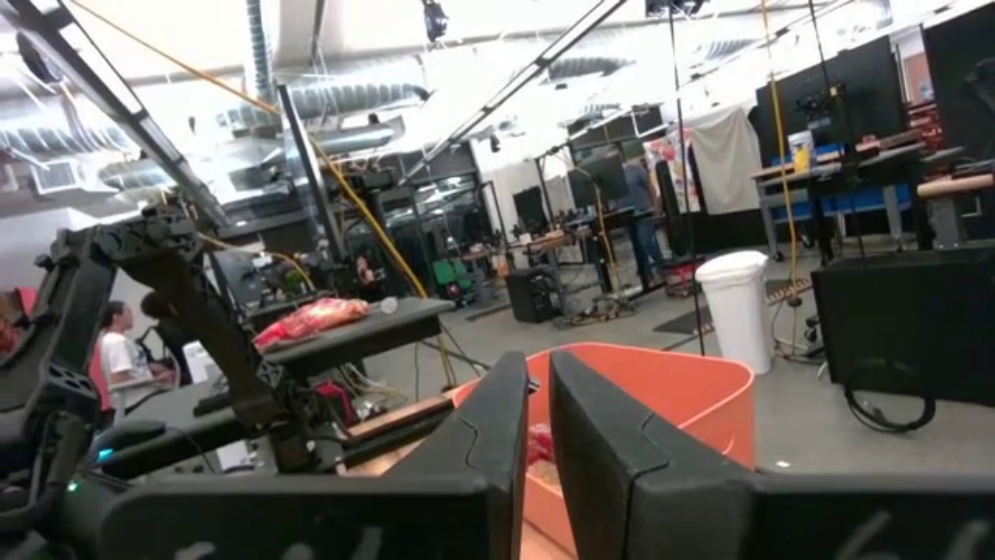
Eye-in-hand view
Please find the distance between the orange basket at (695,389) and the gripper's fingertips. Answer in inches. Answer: 15.2
